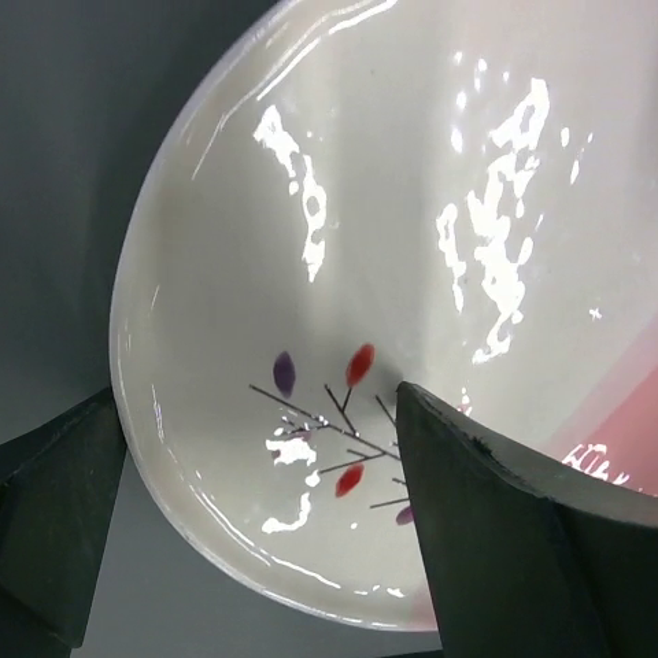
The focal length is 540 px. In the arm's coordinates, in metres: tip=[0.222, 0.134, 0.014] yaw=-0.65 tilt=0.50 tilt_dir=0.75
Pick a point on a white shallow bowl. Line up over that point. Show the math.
White shallow bowl: pixel (443, 184)
Where the gripper would land: (259, 398)
Gap right in the picture ≈ 0.043 m
Gap up in the picture ≈ 0.058 m
Picture right, in the arm's axes = (cos(yaw), sin(yaw)) = (cos(-0.65), sin(-0.65)) = (0.796, -0.605)
Picture up, in the arm's axes = (-sin(yaw), cos(yaw)) = (0.605, 0.796)
Move = gap right * picture right + gap up * picture up = 0.043 * (0.796, -0.605) + 0.058 * (0.605, 0.796) = (0.069, 0.020) m
New position = tip + move = (0.222, 0.134) + (0.069, 0.020) = (0.291, 0.154) m
Length of the move = sqrt(0.069^2 + 0.020^2) = 0.072 m
Lined up already (within 0.02 m)? 0.072 >= 0.02, so no
